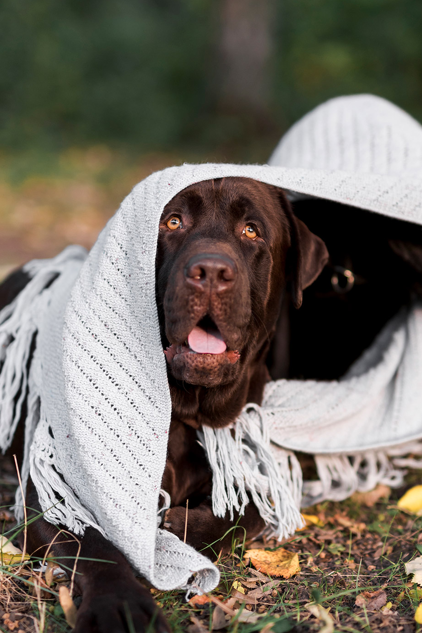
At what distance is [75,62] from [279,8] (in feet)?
13.9

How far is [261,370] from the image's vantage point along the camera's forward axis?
2738 mm

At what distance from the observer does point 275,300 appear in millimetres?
2583

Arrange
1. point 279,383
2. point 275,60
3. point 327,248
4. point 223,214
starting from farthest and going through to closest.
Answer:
point 275,60, point 327,248, point 279,383, point 223,214

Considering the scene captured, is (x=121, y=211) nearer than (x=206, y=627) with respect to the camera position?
No

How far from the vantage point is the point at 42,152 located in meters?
10.7

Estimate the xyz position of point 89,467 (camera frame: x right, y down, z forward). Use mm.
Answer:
(-356, 440, 2150)

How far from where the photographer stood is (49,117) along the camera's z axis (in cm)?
1315

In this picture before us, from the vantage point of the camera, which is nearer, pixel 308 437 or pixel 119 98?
pixel 308 437

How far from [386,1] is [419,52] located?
4.09ft

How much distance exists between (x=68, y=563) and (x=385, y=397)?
1.61 metres

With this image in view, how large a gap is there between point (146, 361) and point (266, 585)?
0.75 meters

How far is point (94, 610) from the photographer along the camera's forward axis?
1.80 meters

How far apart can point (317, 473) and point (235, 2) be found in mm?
8725

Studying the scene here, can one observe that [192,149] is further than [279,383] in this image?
Yes

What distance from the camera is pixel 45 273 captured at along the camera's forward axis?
9.94ft

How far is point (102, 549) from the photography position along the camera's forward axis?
2051 mm

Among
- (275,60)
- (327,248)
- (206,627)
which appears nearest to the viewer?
(206,627)

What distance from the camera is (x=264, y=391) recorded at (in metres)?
2.78

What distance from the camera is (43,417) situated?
2.41m

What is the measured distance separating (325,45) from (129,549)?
46.8 ft

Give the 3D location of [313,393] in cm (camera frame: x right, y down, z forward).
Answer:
(40, 30, 288)

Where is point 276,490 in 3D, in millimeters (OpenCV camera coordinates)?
(222, 589, 2512)
